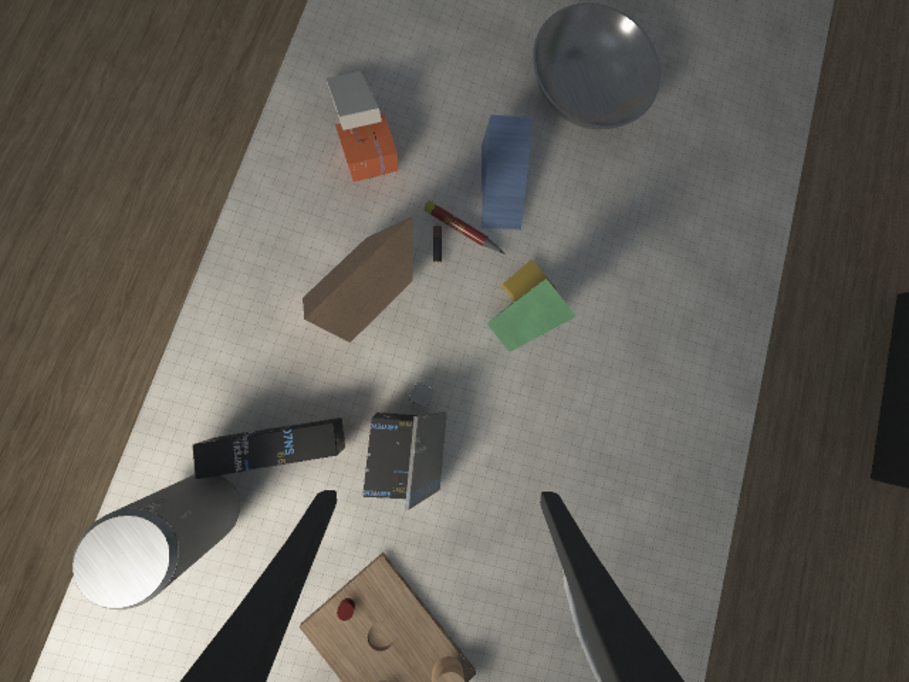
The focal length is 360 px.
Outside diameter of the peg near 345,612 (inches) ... 0.7
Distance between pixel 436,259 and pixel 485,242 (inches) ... 2.5
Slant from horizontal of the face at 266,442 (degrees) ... 0
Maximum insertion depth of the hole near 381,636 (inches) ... 0.2
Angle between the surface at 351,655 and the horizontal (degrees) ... 0
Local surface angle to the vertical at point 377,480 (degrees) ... 90
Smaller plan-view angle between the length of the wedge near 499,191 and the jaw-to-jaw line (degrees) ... 89
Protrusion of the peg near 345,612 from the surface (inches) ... 0.3
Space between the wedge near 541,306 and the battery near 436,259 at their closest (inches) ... 3.6
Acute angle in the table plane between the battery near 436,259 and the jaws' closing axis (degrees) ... 89
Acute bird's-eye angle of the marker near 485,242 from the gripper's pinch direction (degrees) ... 29
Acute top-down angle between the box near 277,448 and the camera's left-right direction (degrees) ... 8
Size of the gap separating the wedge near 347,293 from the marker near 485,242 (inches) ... 2.8
